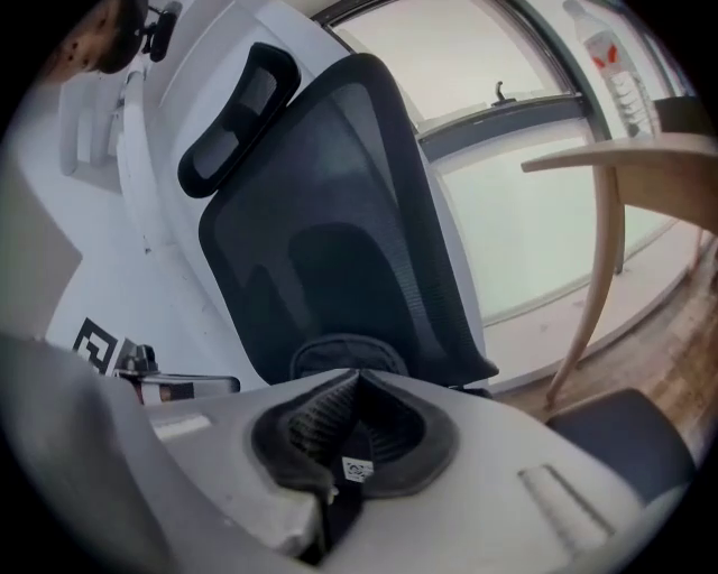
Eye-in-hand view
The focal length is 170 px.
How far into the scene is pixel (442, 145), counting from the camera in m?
0.441

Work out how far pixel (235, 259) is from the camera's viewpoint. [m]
0.304

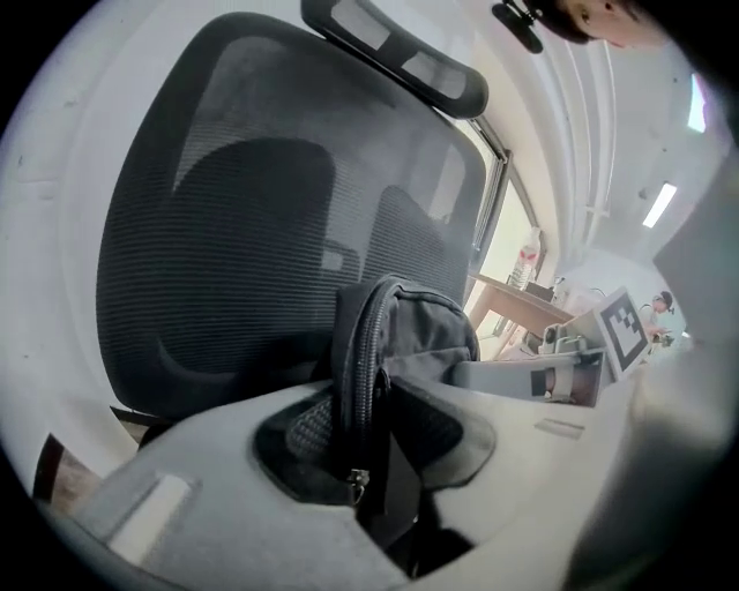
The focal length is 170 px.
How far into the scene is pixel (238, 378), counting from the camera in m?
0.135

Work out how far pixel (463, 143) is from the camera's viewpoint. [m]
0.256

